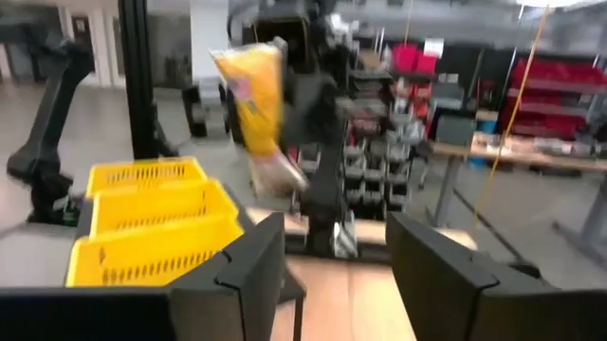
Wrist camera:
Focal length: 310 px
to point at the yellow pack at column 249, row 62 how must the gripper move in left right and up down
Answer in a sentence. The move is 1.7 inches left and 2.1 inches up.
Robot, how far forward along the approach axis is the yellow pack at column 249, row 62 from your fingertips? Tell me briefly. About 3.8 inches.
